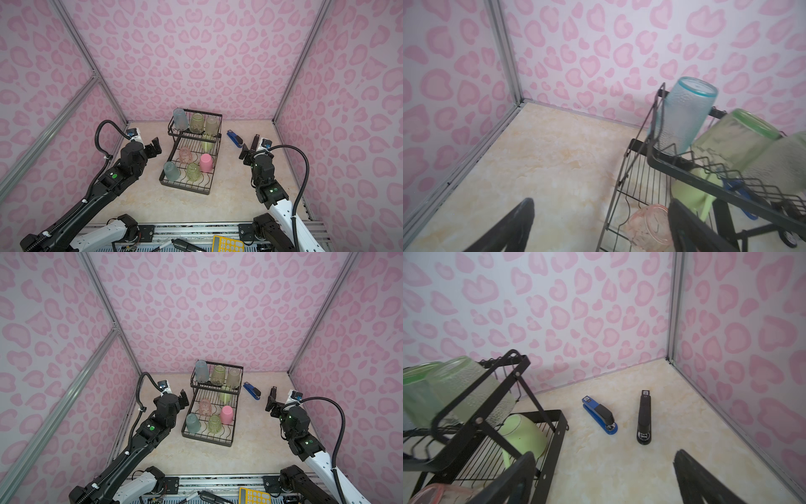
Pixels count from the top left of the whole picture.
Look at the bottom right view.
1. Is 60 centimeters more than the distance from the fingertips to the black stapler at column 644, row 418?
Yes.
